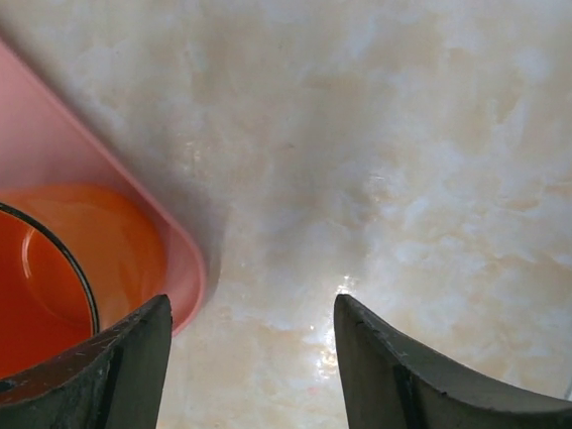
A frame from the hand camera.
**Question:** If the orange cup were pushed a little toward the right edge of the frame, would it get farther from the centre?
**Answer:** No.

**Question:** Which sideways direction, left or right, would bring the gripper nearer to the orange cup as the camera sees it?
**Answer:** Left.

